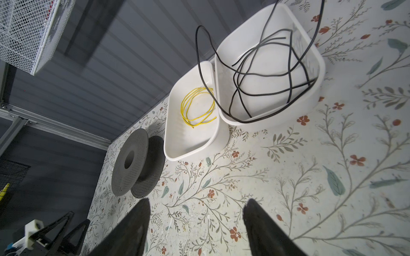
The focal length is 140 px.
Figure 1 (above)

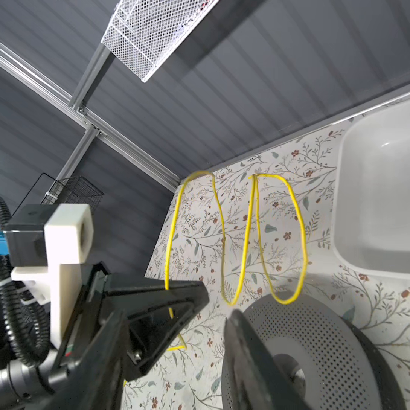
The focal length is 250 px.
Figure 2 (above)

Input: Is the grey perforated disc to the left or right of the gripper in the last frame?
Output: right
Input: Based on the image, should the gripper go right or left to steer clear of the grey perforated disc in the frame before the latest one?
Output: right
